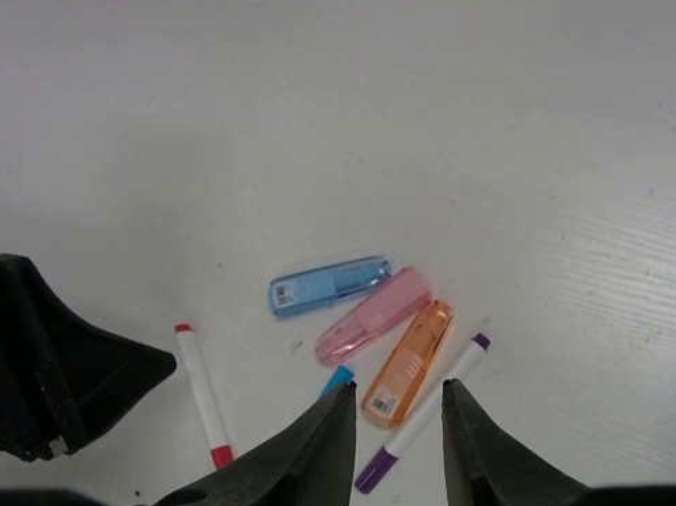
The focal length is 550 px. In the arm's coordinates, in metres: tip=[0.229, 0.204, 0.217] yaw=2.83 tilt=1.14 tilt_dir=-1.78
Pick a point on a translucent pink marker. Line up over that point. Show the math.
Translucent pink marker: at (402, 295)
Spot straight below the gripper: (481, 429)
Offset right in the picture ≈ -0.045 m
Offset up in the picture ≈ 0.083 m
Picture right, in the arm's axes = (cos(yaw), sin(yaw)) = (cos(2.83), sin(2.83)) = (-0.952, 0.307)
Picture up, in the arm's axes = (-sin(yaw), cos(yaw)) = (-0.307, -0.952)
Move = offset right × picture right + offset up × picture up = -0.045 × (-0.952, 0.307) + 0.083 × (-0.307, -0.952) = (0.017, -0.093) m
Goal = tip + move = (0.229, 0.204) + (0.017, -0.093) = (0.246, 0.111) m
Distance to move = √(0.017² + (-0.093)²) = 0.095 m
Lined up to begin with (within 0.02 m)? 0.095 ≥ 0.02, so no
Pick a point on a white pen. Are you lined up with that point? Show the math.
White pen: at (417, 421)
Spot straight below the gripper: (481, 429)
Offset right in the picture ≈ -0.039 m
Offset up in the picture ≈ 0.005 m
Picture right, in the arm's axes = (cos(yaw), sin(yaw)) = (cos(2.83), sin(2.83)) = (-0.952, 0.307)
Picture up, in the arm's axes = (-sin(yaw), cos(yaw)) = (-0.307, -0.952)
Move = offset right × picture right + offset up × picture up = -0.039 × (-0.952, 0.307) + 0.005 × (-0.307, -0.952) = (0.036, -0.017) m
Goal = tip + move = (0.229, 0.204) + (0.036, -0.017) = (0.265, 0.187) m
Distance to move = √(0.036² + (-0.017)²) = 0.040 m
Lined up (within 0.02 m)? 0.040 ≥ 0.02, so no
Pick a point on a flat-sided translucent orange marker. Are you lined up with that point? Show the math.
Flat-sided translucent orange marker: at (392, 392)
Spot straight below the gripper: (481, 429)
Offset right in the picture ≈ -0.052 m
Offset up in the picture ≈ 0.022 m
Picture right, in the arm's axes = (cos(yaw), sin(yaw)) = (cos(2.83), sin(2.83)) = (-0.952, 0.307)
Picture up, in the arm's axes = (-sin(yaw), cos(yaw)) = (-0.307, -0.952)
Move = offset right × picture right + offset up × picture up = -0.052 × (-0.952, 0.307) + 0.022 × (-0.307, -0.952) = (0.043, -0.037) m
Goal = tip + move = (0.229, 0.204) + (0.043, -0.037) = (0.272, 0.167) m
Distance to move = √(0.043² + (-0.037)²) = 0.057 m
Lined up (within 0.02 m)? 0.057 ≥ 0.02, so no
